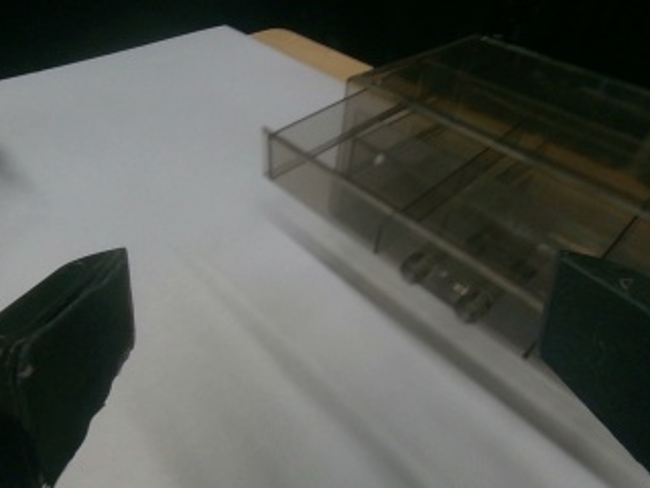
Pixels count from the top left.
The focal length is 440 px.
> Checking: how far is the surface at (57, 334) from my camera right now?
0.060 metres
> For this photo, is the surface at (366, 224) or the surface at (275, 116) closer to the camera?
The surface at (366, 224)
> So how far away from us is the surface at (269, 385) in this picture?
0.226 metres
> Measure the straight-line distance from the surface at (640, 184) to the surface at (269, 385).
0.251 metres
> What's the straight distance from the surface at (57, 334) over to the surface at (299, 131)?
0.183 metres
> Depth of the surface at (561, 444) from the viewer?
0.218 metres
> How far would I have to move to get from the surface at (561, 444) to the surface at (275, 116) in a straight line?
0.337 metres
